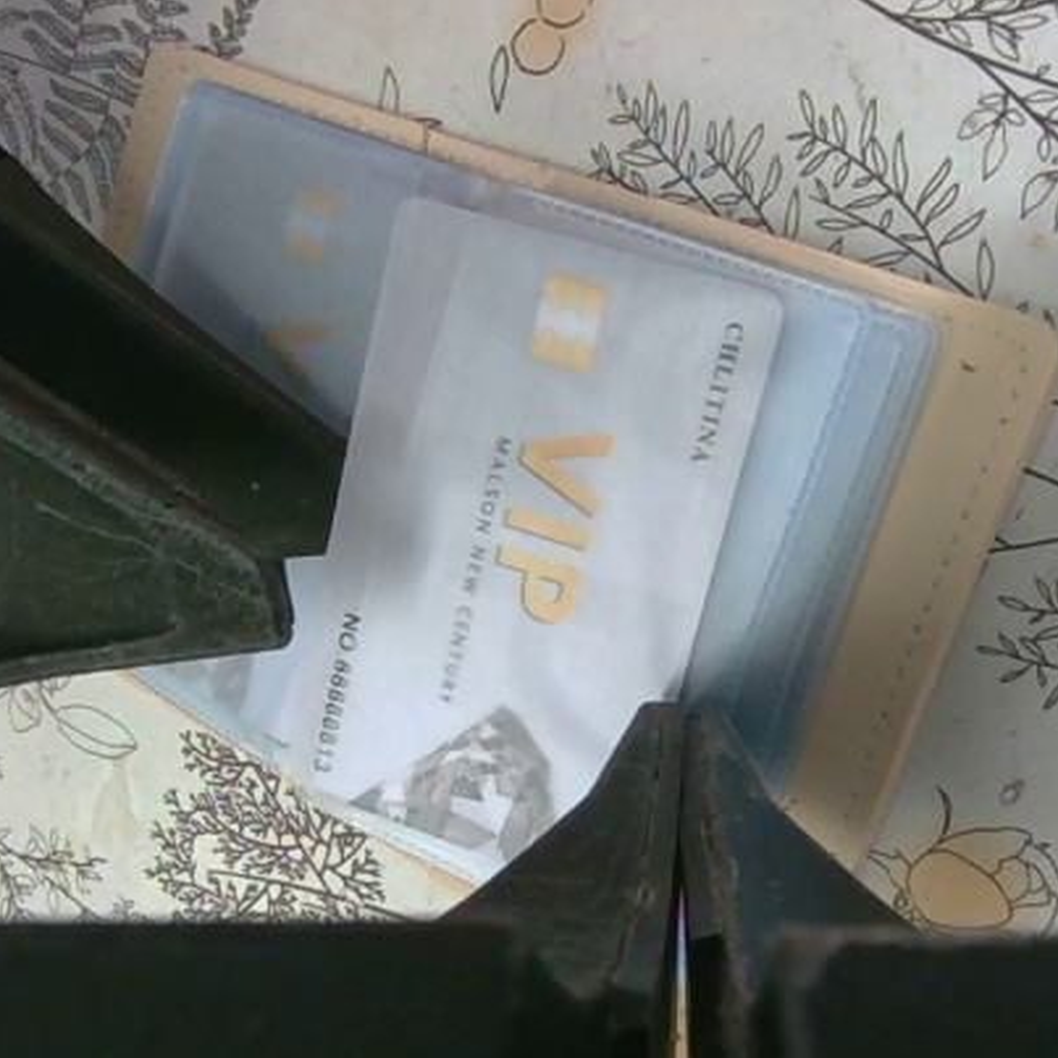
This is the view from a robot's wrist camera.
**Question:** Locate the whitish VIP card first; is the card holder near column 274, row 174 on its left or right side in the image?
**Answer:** left

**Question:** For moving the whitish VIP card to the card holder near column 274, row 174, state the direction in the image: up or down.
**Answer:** up

